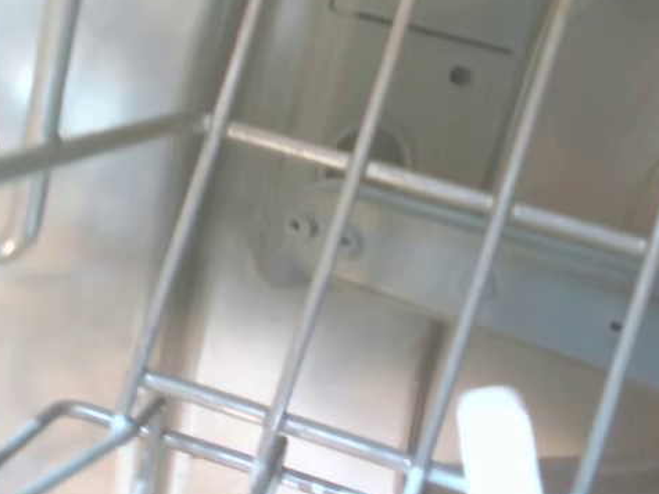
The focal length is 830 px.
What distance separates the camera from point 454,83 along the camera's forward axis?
29.3 centimetres

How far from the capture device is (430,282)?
21.2 cm

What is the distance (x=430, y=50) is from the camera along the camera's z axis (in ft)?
0.95

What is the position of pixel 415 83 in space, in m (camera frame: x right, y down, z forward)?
(0.031, -0.058, 0.294)

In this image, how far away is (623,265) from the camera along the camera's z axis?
0.20m

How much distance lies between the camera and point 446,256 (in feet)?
0.69

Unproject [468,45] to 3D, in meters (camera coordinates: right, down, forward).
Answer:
(0.049, -0.071, 0.289)

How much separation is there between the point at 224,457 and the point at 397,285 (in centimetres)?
6.1

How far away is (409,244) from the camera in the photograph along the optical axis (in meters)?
0.21

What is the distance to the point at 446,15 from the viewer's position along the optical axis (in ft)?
0.94

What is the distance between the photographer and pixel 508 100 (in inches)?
11.60
